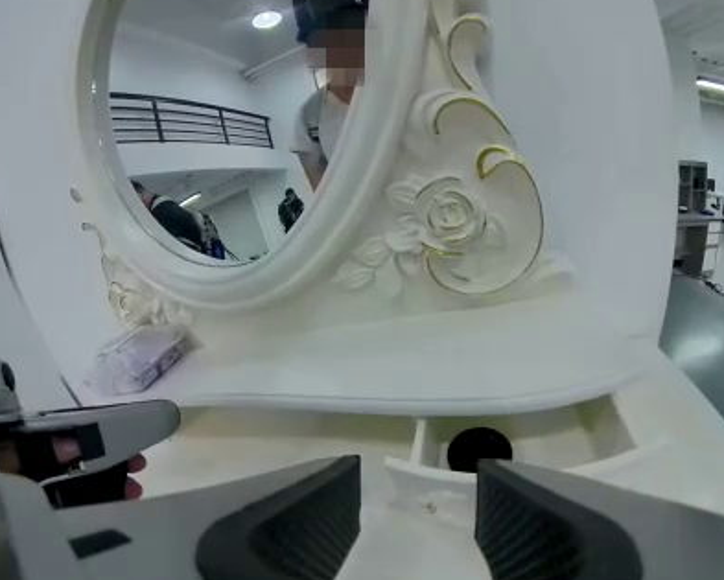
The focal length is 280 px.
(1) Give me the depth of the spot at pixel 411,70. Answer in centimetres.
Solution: 19.8 cm, roughly.
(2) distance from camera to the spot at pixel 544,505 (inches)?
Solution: Roughly 2.0 in.
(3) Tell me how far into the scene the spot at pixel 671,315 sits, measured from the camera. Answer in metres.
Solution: Somewhere near 1.284 m.
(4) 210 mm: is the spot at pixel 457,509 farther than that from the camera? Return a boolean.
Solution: false
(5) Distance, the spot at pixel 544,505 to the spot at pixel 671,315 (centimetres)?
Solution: My estimate is 253.7 cm.
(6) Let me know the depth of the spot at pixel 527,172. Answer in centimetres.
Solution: Its depth is about 19.8 cm.
